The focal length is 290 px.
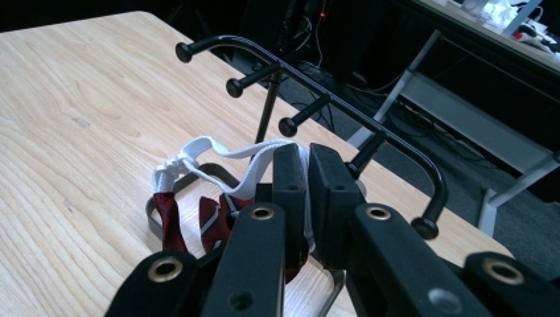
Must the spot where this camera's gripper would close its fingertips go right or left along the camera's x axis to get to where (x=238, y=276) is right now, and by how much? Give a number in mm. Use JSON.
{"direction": "left", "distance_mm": 16}

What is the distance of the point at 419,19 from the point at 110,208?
0.98m

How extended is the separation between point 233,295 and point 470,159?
2.11 m

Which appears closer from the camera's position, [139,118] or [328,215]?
[328,215]

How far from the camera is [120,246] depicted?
0.28 m

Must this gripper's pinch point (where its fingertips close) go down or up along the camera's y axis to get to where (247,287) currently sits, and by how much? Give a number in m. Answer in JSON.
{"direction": "down", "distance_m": 0.016}

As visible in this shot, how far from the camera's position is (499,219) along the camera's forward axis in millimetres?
1479

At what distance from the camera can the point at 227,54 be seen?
5.321ft

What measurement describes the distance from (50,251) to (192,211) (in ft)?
0.42

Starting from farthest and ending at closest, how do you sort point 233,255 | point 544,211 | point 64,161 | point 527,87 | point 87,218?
point 544,211
point 527,87
point 64,161
point 87,218
point 233,255

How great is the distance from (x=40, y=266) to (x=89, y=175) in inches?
4.02

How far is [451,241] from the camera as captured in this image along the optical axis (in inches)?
15.65

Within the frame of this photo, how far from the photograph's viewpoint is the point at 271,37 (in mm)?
1574

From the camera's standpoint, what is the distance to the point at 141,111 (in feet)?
1.32

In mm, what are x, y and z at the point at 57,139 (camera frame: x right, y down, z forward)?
(-261, -22, 335)

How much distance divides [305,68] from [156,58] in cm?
153.5

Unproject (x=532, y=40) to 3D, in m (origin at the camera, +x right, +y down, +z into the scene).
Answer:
(0.779, -0.363, 0.878)

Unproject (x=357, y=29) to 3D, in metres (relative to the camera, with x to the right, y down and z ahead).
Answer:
(0.398, -0.659, 1.465)

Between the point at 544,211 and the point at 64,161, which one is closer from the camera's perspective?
the point at 64,161

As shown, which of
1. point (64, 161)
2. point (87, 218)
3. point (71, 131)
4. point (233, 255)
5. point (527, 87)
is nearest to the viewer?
point (233, 255)

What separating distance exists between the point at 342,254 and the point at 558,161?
5.457 feet

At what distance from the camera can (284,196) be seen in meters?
0.08

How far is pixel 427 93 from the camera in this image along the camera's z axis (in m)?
1.47

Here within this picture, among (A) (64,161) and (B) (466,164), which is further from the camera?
(B) (466,164)

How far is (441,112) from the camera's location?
148.0 centimetres

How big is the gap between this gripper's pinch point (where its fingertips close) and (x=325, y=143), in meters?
0.36

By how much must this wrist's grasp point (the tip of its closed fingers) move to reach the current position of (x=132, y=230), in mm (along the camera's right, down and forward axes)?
(-157, 67, 177)
